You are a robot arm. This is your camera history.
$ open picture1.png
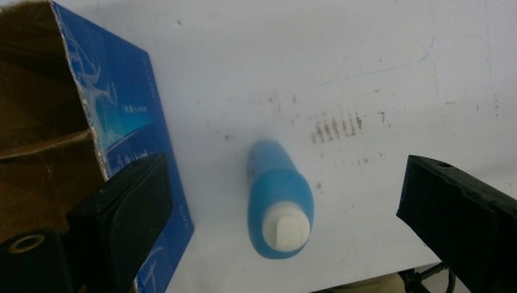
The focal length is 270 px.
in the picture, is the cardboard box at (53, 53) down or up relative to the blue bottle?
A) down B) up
B

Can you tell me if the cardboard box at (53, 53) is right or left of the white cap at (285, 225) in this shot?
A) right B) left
B

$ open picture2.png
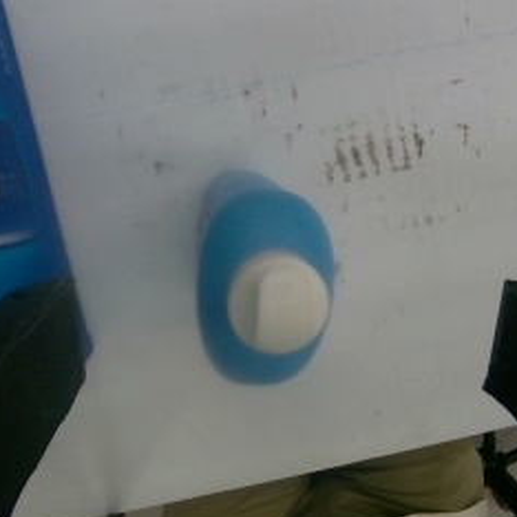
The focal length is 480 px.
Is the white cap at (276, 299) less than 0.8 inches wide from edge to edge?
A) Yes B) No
B

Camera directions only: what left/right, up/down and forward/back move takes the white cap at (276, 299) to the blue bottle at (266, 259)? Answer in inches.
0.1 inches left, then 0.5 inches up, then 0.3 inches forward

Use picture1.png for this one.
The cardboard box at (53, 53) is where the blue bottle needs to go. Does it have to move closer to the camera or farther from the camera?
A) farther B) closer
A

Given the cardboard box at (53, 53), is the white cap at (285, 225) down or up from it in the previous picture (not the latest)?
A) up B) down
B

